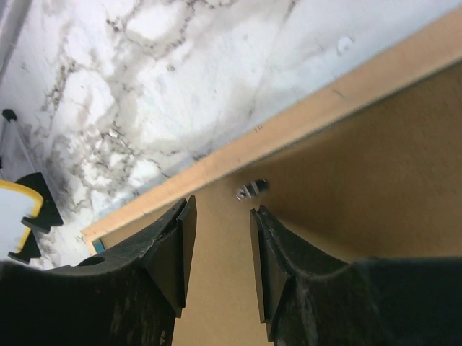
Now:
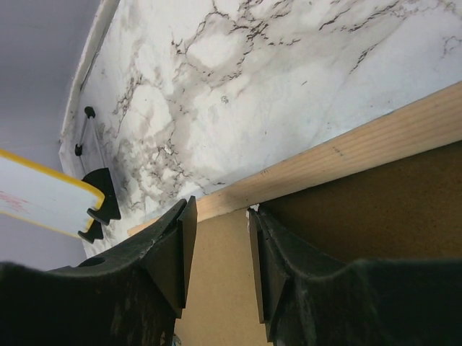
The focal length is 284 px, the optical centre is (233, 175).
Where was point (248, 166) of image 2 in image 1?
[202, 127]
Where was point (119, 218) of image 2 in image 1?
[61, 223]
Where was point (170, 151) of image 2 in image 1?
[115, 134]
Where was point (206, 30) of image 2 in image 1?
[144, 4]
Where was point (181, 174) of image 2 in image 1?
[131, 154]
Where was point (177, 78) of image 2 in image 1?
[117, 56]
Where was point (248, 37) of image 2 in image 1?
[189, 4]
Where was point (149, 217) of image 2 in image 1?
[99, 213]
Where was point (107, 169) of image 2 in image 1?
[39, 173]
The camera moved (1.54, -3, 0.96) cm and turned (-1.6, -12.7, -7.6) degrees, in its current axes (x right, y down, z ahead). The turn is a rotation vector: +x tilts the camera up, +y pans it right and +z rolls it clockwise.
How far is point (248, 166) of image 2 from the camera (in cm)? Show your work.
Same point in image 1: (202, 127)
Lens distortion: small
Without the rotation = (202, 127) rotated by (1.6, 12.7, 7.6) degrees = (272, 119)
Disparity in y = 119 - 166 = -47 px
Pixels from centre = 119 - 175 = -56 px
Depth = (focal length × move down - pixels from centre × move ahead) / disparity = (284 × (-3) - (-56) × 0.96) / (-47) = (-852 - (-53.76)) / (-47) = -798.24 / (-47) = 17.0 cm
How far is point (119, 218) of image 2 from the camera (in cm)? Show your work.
Same point in image 1: (61, 223)
Lens distortion: small
Without the rotation = (61, 223) rotated by (1.6, 12.7, 7.6) degrees = (135, 194)
Disparity in y = 194 - 218 = -24 px
Pixels from centre = 194 - 175 = 19 px
Depth = (focal length × move down - pixels from centre × move ahead) / disparity = (284 × (-3) - 19 × 0.96) / (-24) = (-852 - 18.24) / (-24) = -870.24 / (-24) = 36.3 cm
